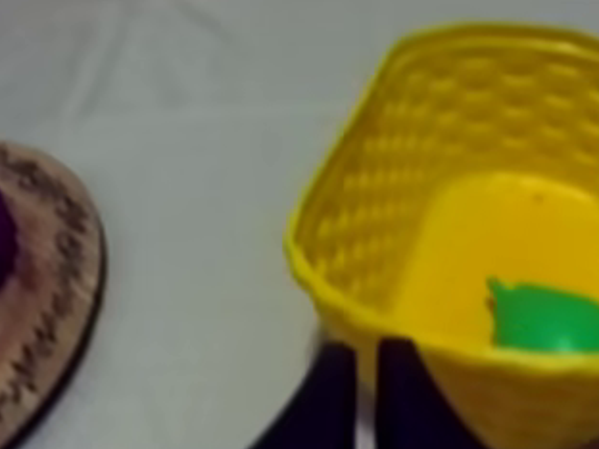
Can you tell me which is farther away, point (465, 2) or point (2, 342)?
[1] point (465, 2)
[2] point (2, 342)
1
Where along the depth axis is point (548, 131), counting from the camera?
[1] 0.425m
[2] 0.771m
1
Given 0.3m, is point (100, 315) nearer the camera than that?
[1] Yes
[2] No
2
